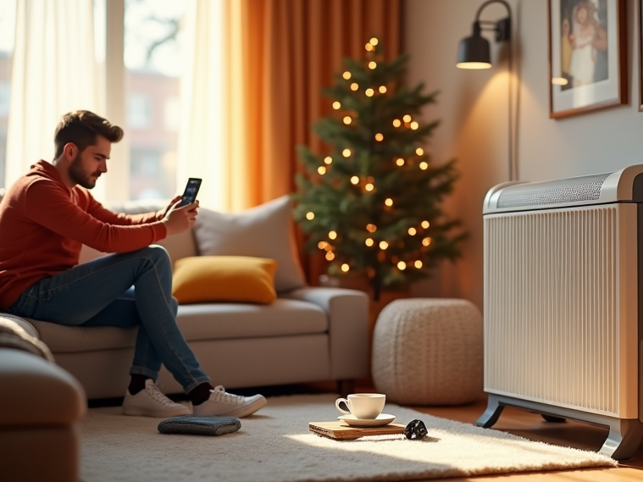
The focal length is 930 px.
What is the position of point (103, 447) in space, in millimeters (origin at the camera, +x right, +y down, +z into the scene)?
(-626, 595, 2704)

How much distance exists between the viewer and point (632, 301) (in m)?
2.70

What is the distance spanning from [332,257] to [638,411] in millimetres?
2000

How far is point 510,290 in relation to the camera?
3.24 m

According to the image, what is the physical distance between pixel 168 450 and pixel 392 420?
69 cm

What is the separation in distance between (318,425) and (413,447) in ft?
1.15

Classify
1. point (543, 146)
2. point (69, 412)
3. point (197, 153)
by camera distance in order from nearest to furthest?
point (69, 412)
point (543, 146)
point (197, 153)

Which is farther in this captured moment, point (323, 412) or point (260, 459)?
point (323, 412)

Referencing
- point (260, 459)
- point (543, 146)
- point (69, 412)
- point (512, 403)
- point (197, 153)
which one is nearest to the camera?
point (69, 412)

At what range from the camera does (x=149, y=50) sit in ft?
15.6

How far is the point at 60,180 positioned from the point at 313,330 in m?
1.22

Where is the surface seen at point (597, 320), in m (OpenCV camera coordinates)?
(0.84, 0.24, 2.79)

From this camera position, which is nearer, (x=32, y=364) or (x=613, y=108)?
(x=32, y=364)

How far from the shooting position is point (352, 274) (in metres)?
4.37

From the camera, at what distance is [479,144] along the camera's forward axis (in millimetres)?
4351

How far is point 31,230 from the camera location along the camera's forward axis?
129 inches

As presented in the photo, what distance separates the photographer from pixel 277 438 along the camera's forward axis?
113 inches

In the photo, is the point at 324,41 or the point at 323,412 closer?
the point at 323,412

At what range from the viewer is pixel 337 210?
169 inches

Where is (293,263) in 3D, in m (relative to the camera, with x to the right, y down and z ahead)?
(-0.13, 0.11, 4.33)

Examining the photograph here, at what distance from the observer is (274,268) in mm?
4077

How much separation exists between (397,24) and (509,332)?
2.37 meters

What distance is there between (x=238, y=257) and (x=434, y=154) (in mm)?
1288
